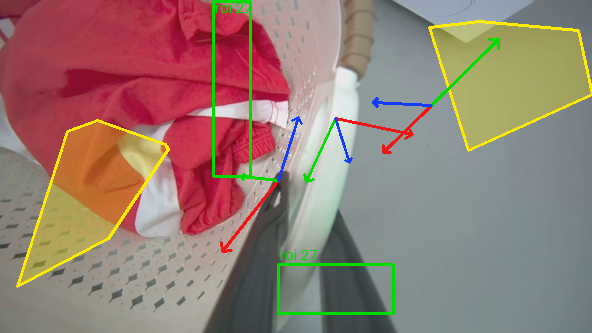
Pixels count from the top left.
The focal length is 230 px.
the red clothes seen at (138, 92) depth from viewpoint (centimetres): 16.4
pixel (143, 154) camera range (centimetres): 17.6
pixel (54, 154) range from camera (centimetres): 15.6
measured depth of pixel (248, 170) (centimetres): 21.3
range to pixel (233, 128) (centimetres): 19.1
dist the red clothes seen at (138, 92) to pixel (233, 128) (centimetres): 7.2
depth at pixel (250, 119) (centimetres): 19.4
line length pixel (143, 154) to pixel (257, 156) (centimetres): 8.9
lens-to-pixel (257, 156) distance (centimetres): 20.0
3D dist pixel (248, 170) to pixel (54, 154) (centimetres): 14.1
